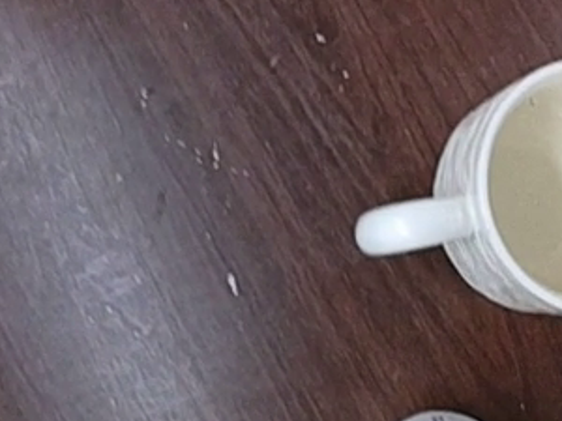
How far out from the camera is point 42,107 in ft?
1.032

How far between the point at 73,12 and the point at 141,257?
13.6cm

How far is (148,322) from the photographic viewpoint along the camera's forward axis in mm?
301

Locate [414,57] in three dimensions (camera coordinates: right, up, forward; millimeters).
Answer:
(64, 73, 293)

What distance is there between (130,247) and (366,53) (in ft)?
0.484

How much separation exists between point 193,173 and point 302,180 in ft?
0.171

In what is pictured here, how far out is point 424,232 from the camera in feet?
0.707

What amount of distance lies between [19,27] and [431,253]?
246 mm

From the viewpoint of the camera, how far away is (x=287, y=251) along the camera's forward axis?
29.5cm

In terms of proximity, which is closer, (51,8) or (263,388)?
(263,388)

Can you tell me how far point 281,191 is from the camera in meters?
0.297

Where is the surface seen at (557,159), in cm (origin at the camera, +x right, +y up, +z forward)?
(12.8, 2.5, 27.7)

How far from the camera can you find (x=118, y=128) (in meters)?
0.309

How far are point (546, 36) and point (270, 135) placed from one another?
0.144m

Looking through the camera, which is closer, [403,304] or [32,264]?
[403,304]

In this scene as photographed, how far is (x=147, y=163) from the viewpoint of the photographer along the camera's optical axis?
306mm

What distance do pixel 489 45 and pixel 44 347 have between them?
26.9 centimetres

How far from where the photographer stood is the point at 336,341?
0.953 ft

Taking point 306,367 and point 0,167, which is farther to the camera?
point 0,167

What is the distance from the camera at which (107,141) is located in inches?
12.17

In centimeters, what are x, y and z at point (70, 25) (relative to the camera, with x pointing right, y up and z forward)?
(-11.1, 9.9, 31.5)
